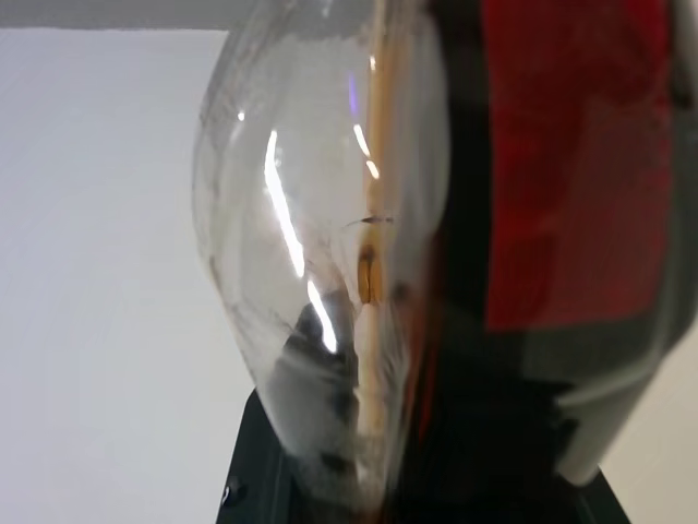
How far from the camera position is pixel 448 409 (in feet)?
0.219

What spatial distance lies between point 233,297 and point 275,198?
0.046m

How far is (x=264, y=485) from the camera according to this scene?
6.6 centimetres

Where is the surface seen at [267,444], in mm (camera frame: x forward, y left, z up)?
(71, 13, -29)

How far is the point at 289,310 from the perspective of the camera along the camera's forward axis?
0.523 ft

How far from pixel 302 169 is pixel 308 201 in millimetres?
14

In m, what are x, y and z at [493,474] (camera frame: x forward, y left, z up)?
(0.067, -0.023, -0.033)

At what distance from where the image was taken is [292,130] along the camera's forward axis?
0.179 m

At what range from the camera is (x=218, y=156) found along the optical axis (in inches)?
7.56

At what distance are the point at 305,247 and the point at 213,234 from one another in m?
0.054

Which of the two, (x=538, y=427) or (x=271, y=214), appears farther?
(x=271, y=214)

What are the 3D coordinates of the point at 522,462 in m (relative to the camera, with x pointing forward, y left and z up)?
(0.069, -0.028, -0.032)

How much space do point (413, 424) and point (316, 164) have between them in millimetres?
133

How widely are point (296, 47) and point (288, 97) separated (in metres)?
0.024

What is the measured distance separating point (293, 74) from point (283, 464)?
160 mm

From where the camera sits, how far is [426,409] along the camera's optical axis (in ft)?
0.215

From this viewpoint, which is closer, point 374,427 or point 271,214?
point 374,427

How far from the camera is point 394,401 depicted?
0.217 feet

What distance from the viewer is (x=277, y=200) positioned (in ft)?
0.582

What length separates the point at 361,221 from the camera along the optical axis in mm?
167
